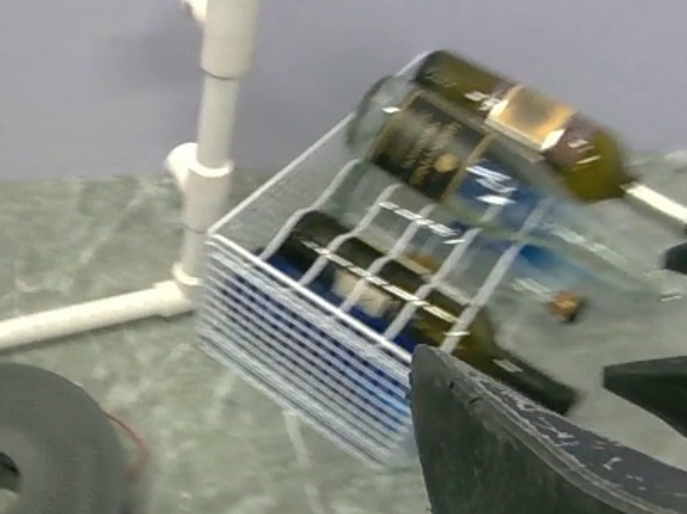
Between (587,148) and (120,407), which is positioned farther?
(587,148)

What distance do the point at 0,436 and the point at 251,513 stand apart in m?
0.200

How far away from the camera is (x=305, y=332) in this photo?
0.563m

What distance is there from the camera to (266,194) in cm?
61.1

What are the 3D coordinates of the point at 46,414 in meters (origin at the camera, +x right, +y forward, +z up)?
(-0.216, 0.507, -0.115)

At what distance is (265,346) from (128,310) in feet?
0.450

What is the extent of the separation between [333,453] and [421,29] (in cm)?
44.7

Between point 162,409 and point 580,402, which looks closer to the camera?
point 162,409

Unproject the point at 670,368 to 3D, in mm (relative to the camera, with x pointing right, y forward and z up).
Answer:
(142, 348, -50)

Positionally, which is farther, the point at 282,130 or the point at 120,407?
the point at 282,130

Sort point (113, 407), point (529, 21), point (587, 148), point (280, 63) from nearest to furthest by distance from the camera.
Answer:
1. point (113, 407)
2. point (587, 148)
3. point (280, 63)
4. point (529, 21)

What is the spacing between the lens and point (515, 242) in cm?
70.0

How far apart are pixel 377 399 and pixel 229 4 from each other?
301mm

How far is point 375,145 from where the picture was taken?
2.191 feet

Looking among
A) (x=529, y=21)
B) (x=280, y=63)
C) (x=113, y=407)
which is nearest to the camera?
(x=113, y=407)

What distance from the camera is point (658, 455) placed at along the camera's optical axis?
2.289 ft

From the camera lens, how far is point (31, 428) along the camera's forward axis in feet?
1.630

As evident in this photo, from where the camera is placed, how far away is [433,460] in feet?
0.447

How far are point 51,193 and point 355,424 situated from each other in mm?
407

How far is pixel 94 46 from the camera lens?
68.3 cm

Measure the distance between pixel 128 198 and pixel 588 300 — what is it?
1.632ft

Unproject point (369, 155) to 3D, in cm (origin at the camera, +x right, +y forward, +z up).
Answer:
(2.0, 67.9, 9.1)

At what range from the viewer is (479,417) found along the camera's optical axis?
11.4cm
